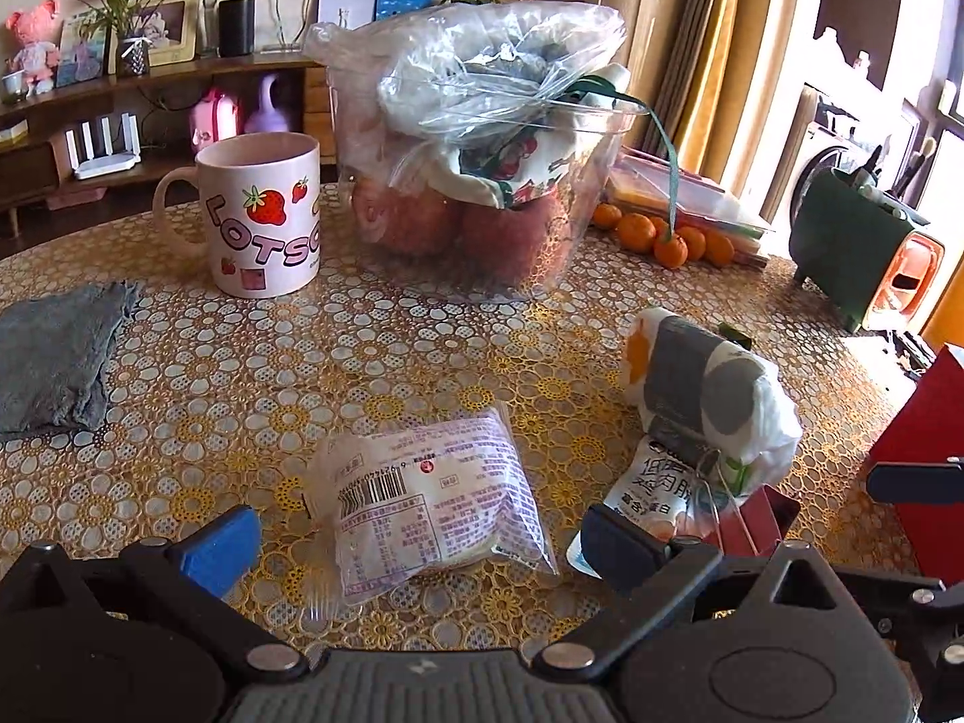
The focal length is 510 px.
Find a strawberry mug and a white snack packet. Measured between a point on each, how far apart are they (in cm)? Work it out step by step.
Strawberry mug: at (256, 181), depth ≈ 26.6 cm
White snack packet: at (410, 503), depth ≈ 17.3 cm
Offset across the image ≈ 18.6 cm
Depth offset = 26.6 − 17.3 = 9.3 cm
Distance = √(offset across the image² + depth offset²) = √(18.6² + 9.3²) = 20.8 cm
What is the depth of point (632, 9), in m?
1.151
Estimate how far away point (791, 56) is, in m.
1.003
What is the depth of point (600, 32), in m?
0.288
